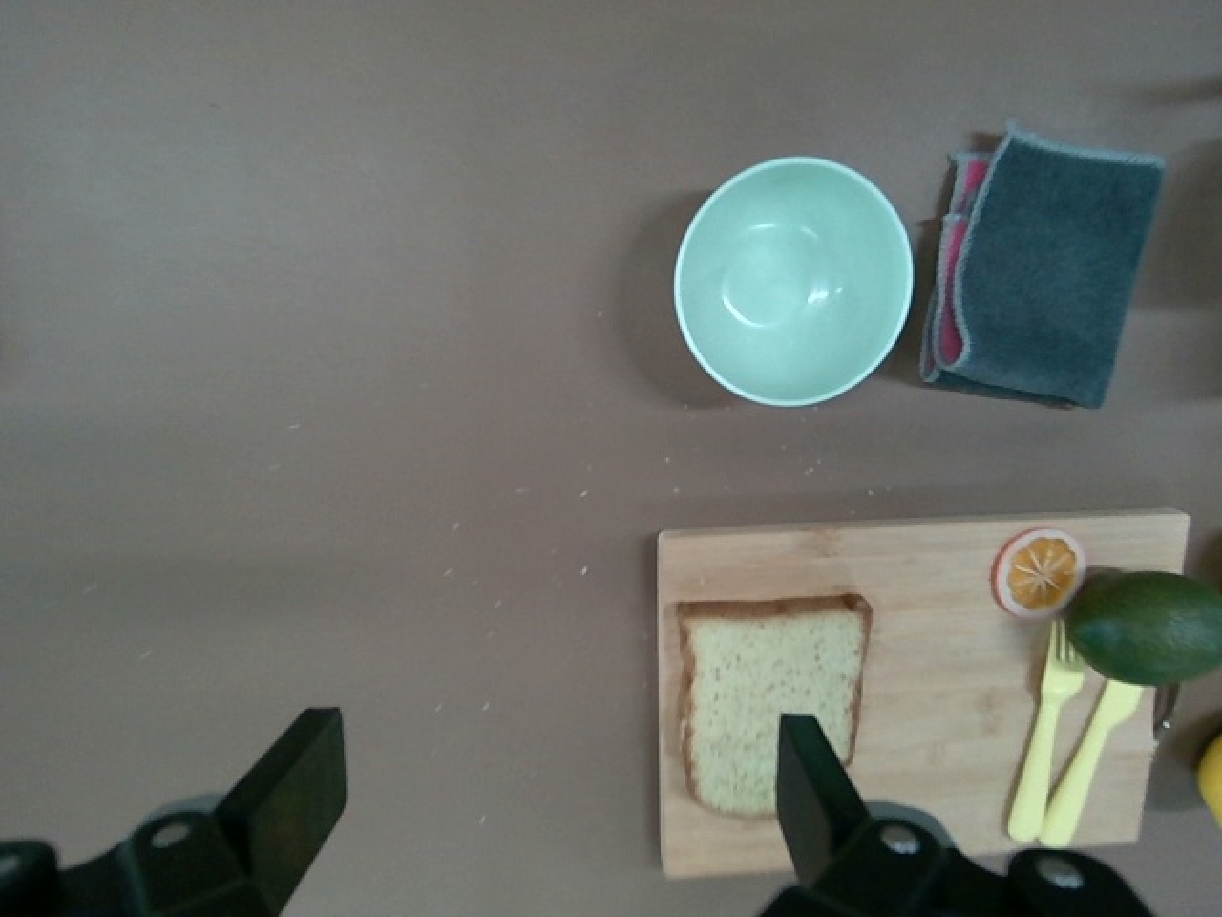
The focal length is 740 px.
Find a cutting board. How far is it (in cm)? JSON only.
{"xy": [951, 663], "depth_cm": 46.3}
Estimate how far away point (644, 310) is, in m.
0.416
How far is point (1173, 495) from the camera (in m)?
0.461
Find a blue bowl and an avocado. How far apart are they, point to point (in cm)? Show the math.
Blue bowl: at (795, 256), depth ~ 39.7 cm
Avocado: at (1148, 629), depth ~ 39.8 cm
Offset across the image ~ 27.9 cm
Depth offset = 39.8 - 39.7 = 0.1 cm
Distance = sqrt(offset across the image**2 + depth offset**2) = sqrt(27.9**2 + 0.1**2) = 27.9 cm
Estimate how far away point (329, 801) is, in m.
0.143
